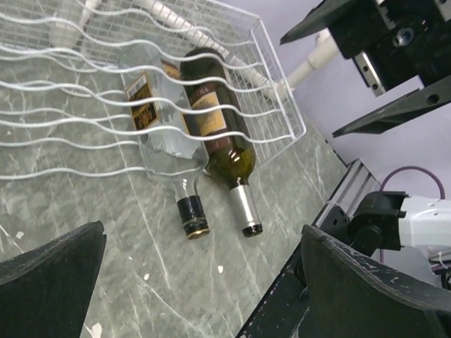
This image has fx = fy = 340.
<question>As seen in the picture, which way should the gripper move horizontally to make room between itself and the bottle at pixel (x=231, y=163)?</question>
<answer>left</answer>
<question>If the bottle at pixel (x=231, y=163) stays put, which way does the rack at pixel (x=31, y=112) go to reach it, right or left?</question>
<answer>right</answer>
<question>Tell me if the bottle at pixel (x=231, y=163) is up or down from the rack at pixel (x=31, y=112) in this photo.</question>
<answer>down</answer>
